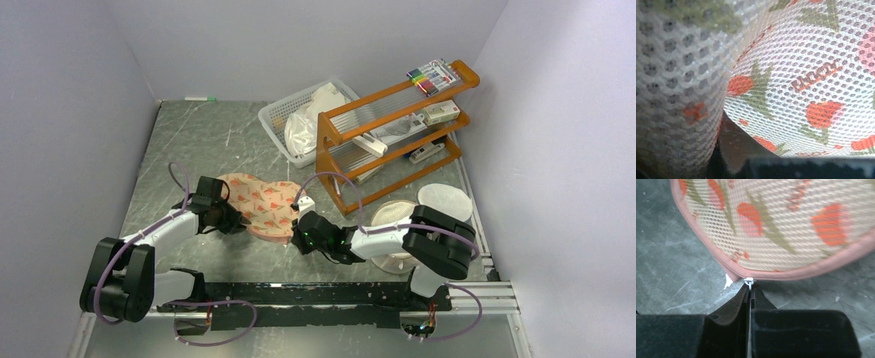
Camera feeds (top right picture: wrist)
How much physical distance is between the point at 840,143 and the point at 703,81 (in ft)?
0.377

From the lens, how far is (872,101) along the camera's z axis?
0.499 feet

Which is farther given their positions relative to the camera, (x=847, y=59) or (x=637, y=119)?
(x=847, y=59)

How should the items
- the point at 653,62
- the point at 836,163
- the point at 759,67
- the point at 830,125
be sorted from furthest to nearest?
the point at 830,125, the point at 759,67, the point at 653,62, the point at 836,163

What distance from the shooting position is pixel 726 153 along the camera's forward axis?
0.078m

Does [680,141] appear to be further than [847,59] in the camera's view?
No

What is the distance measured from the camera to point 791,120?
147 mm

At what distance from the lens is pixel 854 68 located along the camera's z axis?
13.9 centimetres

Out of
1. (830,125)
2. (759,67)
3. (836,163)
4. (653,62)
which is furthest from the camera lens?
(830,125)

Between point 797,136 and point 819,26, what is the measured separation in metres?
0.057

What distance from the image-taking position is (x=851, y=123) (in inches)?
6.20

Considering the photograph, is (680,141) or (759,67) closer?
(680,141)

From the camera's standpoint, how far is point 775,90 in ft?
0.445

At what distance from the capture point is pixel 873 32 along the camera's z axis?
0.439ft

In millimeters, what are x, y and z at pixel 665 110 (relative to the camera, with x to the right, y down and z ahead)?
(-20, 5, 66)

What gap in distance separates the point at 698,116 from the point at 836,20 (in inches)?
3.21

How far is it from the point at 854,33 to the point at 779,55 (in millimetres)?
33

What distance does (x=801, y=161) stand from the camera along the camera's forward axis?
0.036 metres

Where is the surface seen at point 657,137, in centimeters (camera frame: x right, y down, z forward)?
(-2.4, 1.2, 7.0)

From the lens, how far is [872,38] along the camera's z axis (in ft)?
0.443

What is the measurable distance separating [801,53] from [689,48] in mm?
77

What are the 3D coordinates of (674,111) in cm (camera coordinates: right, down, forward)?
(-1.9, 0.5, 6.7)
